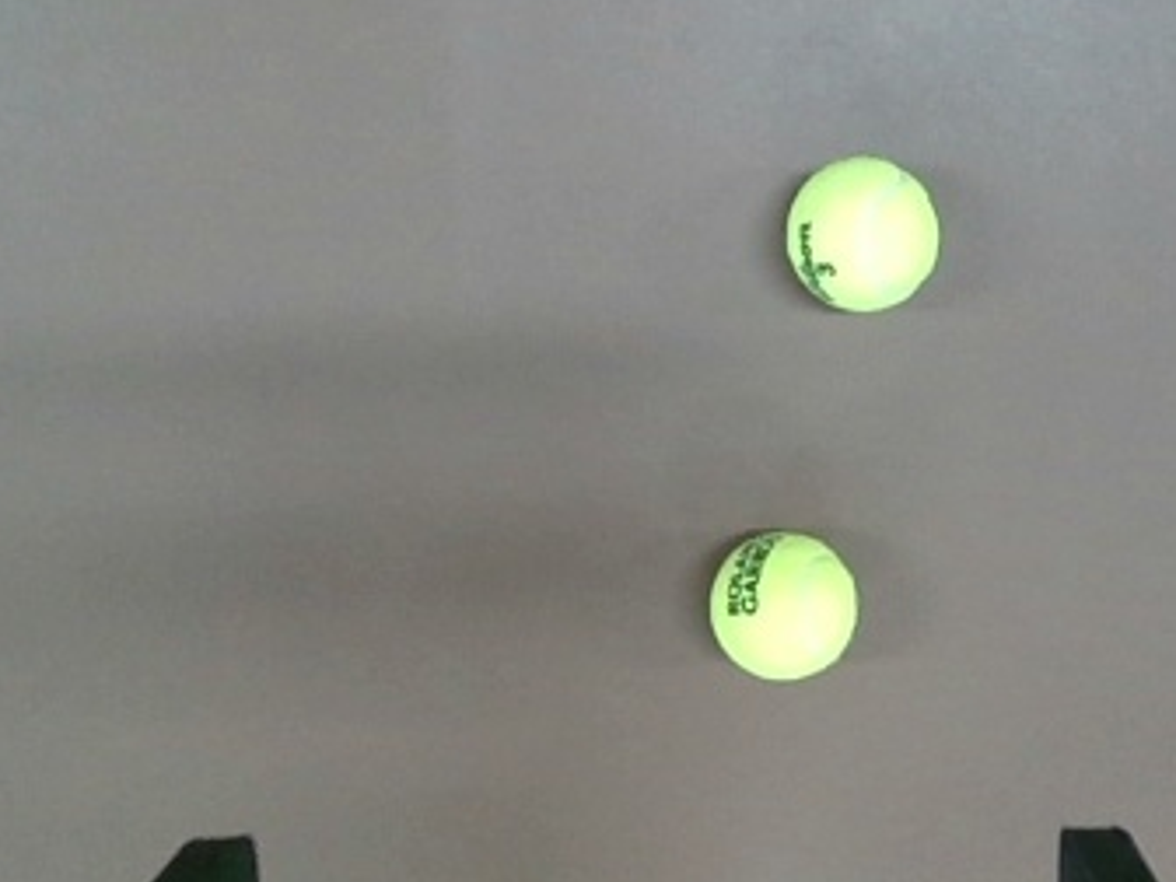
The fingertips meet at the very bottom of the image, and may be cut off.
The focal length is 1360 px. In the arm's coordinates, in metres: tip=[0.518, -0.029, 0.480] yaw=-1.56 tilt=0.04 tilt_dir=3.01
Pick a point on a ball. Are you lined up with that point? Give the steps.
Ball: pixel (862, 218)
Going straight down, the gripper lands at: (722, 335)
Gap right in the image ≈ 0.062 m
Gap up in the image ≈ 0.056 m
Image right, in the arm's axes = (cos(yaw), sin(yaw)) = (cos(-1.56), sin(-1.56)) = (0.011, -1.000)
Image up, in the arm's axes = (-sin(yaw), cos(yaw)) = (1.000, 0.011)
Move = gap right × image right + gap up × image up = 0.062 × (0.011, -1.000) + 0.056 × (1.000, 0.011) = (0.057, -0.061) m
Target = tip + move = (0.518, -0.029) + (0.057, -0.061) = (0.575, -0.090) m
Length of the move = √(0.057² + (-0.061)²) = 0.083 m
Lined up (within 0.02 m)? 0.083 ≥ 0.02, so no
